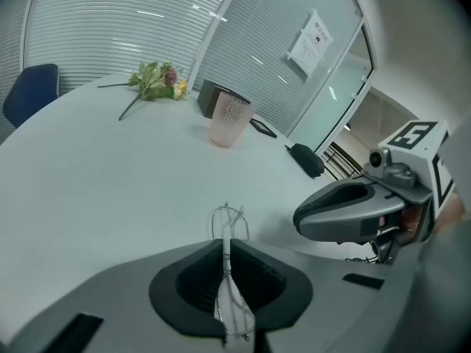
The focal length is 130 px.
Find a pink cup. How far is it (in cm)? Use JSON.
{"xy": [230, 120], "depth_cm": 22.0}
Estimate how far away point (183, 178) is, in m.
0.161
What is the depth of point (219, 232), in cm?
12.8
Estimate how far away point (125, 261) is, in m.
0.072
